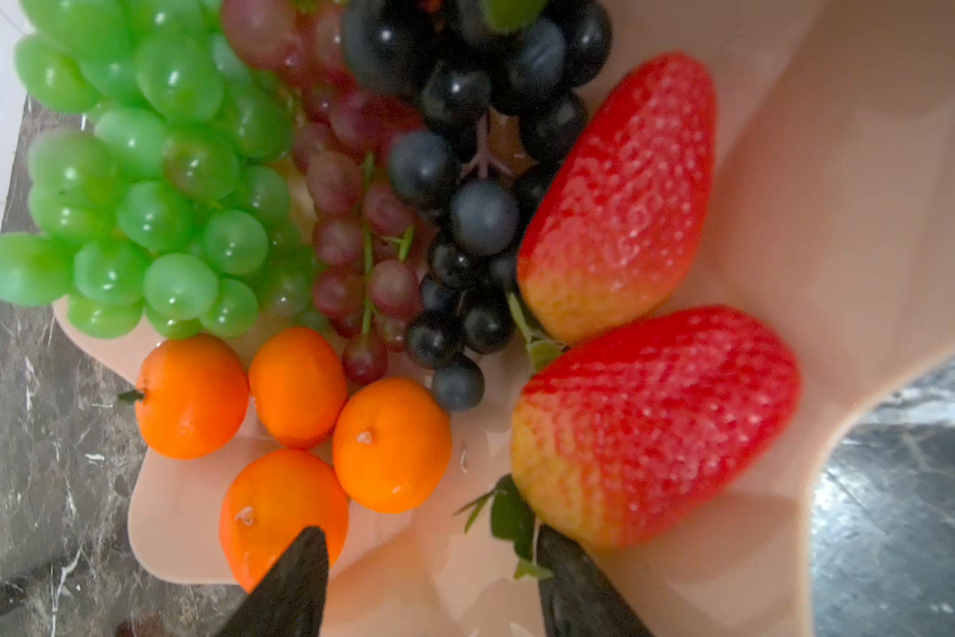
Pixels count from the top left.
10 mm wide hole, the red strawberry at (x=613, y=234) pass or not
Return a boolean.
false
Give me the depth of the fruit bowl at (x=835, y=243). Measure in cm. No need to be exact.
Its depth is about 7 cm.
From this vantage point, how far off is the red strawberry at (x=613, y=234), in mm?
Maybe 75 mm.
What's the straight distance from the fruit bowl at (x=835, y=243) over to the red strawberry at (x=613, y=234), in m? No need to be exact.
About 0.04 m.
